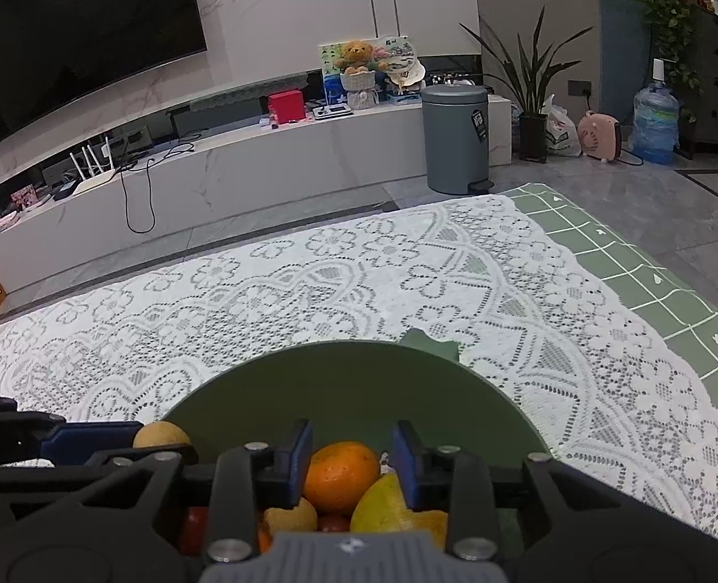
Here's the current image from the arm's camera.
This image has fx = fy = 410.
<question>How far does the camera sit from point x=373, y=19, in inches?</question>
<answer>61.2</answer>
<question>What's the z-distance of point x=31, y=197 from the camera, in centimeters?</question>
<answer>156.7</answer>
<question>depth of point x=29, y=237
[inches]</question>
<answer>56.9</answer>
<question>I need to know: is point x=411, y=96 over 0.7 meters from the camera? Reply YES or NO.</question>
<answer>YES</answer>
